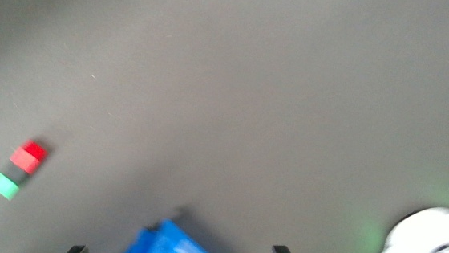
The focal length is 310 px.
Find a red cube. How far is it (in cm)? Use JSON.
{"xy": [29, 156], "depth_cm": 53.6}
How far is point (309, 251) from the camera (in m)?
0.683
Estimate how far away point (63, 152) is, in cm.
56.8
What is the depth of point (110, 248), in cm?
65.5
